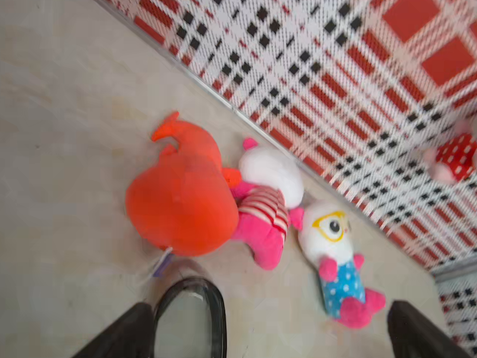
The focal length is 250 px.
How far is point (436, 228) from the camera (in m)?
0.73
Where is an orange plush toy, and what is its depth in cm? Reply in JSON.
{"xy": [181, 206], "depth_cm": 24.8}
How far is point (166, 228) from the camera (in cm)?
24.7
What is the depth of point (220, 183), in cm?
29.3
